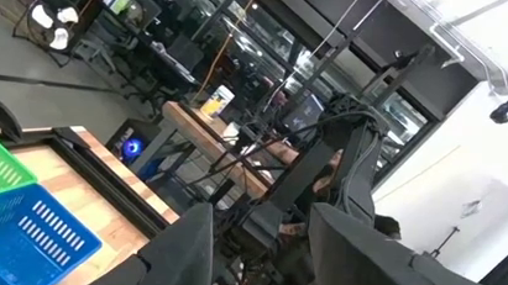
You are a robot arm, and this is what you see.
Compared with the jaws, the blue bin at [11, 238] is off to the left.
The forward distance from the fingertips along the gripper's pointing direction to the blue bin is 299 mm.
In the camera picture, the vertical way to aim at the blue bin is down.
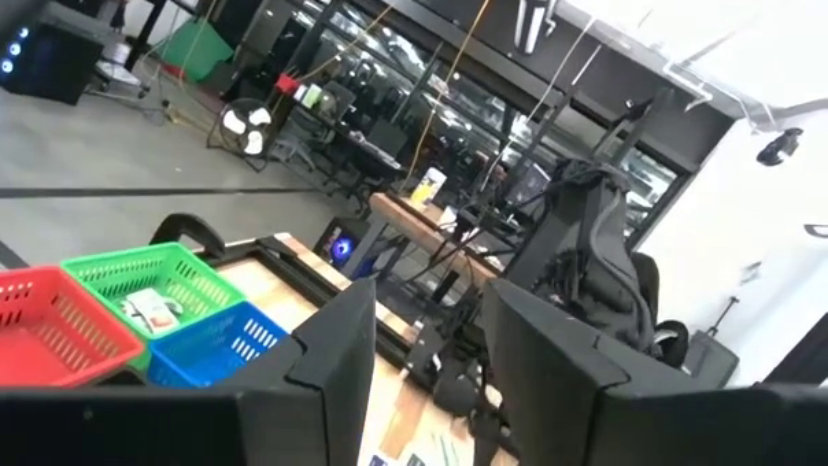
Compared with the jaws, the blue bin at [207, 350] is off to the left.
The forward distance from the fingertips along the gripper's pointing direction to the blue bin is 291 mm.
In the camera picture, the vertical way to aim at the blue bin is down.
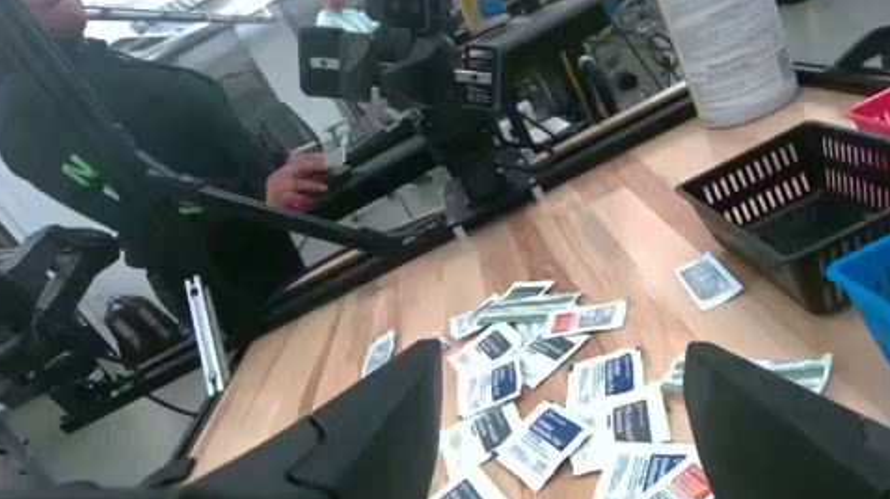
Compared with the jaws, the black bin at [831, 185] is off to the right.
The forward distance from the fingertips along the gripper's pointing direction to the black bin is 321 mm.
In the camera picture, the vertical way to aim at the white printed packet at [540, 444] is down.
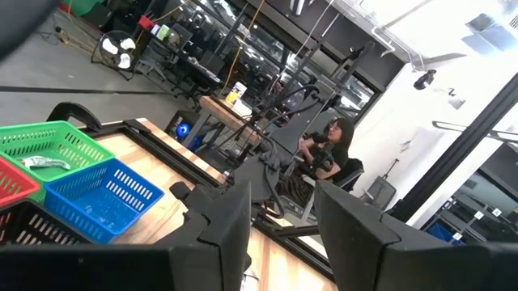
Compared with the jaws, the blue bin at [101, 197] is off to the left.
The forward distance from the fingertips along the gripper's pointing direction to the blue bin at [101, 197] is 291 mm.
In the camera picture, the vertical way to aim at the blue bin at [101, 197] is down.
